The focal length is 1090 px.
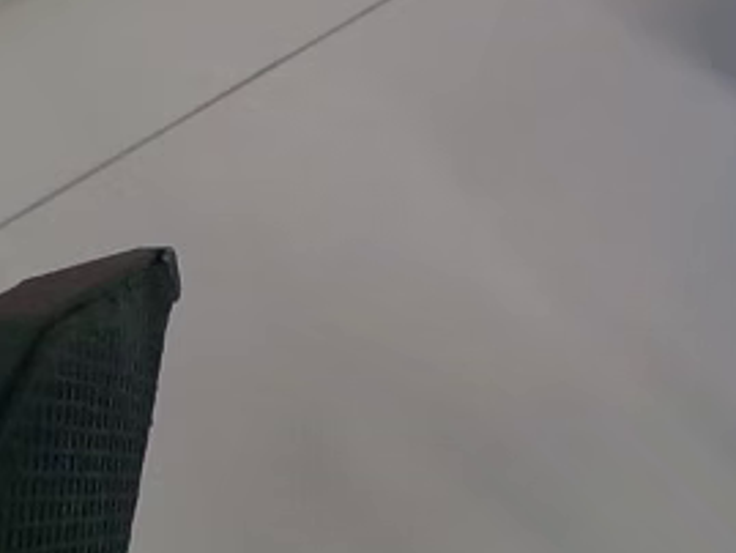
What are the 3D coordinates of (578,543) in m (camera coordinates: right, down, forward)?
(0.037, 0.046, 0.187)

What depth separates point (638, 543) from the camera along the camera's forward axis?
0.609 feet

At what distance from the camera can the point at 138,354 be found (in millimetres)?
94

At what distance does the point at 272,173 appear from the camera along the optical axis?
244 mm

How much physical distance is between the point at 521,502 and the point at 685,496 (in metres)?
0.029

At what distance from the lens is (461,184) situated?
23.3 centimetres

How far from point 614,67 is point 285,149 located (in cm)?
7.8

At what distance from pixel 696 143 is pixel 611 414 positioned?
0.222ft

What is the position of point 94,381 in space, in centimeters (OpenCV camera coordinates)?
(-2.0, 0.8, 8.2)

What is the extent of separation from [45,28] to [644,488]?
7.47 inches

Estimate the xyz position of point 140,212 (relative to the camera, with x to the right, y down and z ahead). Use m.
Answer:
(-0.051, -0.015, 0.245)

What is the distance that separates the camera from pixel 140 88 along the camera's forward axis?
265 mm

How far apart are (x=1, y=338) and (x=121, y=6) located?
22.2 centimetres

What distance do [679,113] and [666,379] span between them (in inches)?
2.59

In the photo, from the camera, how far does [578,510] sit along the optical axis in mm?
191

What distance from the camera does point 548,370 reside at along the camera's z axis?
207 millimetres

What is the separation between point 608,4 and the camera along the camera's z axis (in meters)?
0.255

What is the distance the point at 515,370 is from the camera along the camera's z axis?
208 mm
